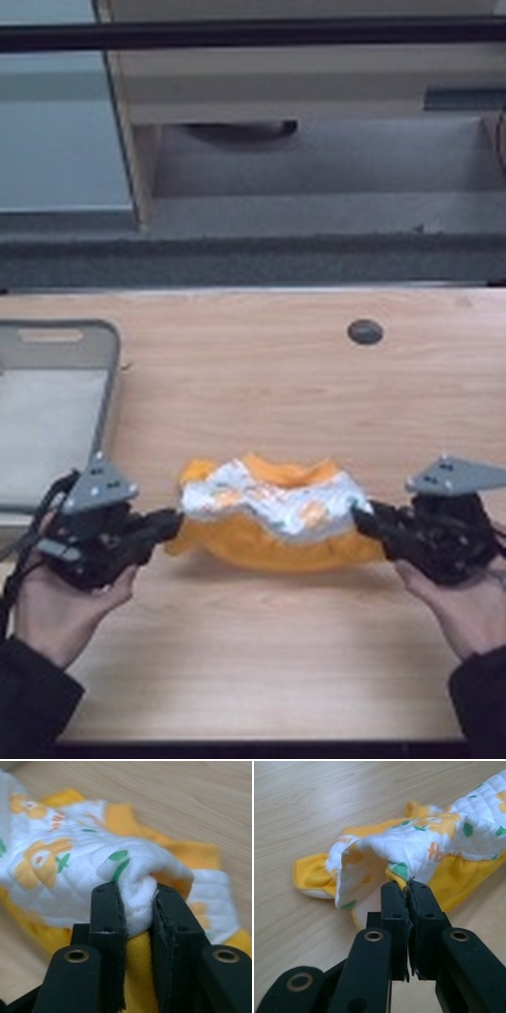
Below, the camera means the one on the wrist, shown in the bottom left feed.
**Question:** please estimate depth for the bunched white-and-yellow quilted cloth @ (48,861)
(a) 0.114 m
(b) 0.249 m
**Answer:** a

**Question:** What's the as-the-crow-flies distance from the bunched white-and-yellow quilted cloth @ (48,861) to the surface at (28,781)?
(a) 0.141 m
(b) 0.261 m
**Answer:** b

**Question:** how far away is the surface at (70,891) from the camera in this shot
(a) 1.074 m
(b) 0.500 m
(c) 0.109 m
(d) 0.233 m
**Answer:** c

